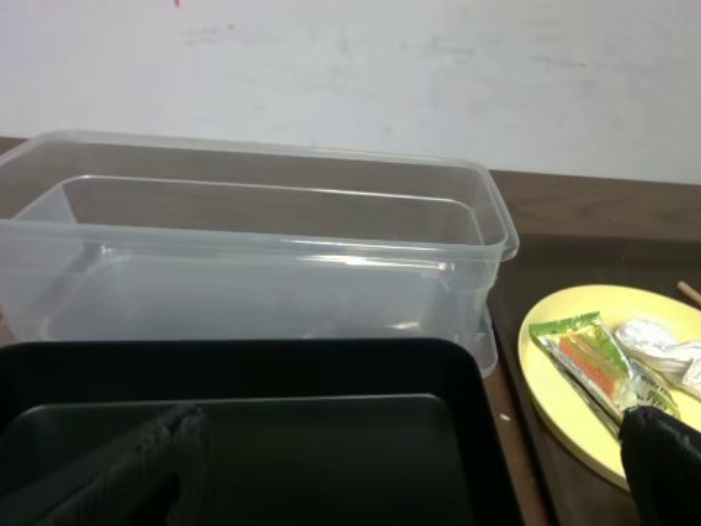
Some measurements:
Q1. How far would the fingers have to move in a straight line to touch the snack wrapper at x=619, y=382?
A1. 263mm

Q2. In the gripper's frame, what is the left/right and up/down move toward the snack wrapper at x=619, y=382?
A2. 135mm to the right and 138mm down

